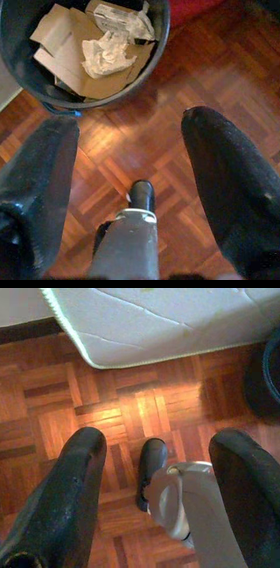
In terms of distance from the camera, does the round black bin seen at column 30, row 70 exceed the parquet floor seen at column 135, row 146?
a: No
b: Yes
a: No
In terms of distance from the camera, does the crumpled white paper wad seen at column 106, row 55 exceed pixel column 201, row 191?
a: No
b: Yes
b: Yes
In terms of distance from the camera, does pixel column 156, row 60 exceed pixel column 70, row 252?
a: Yes
b: No
b: No
How far is pixel column 167, row 214 from where the picture was taken?
a: 401 mm
b: 1044 mm
c: 647 mm
c: 647 mm
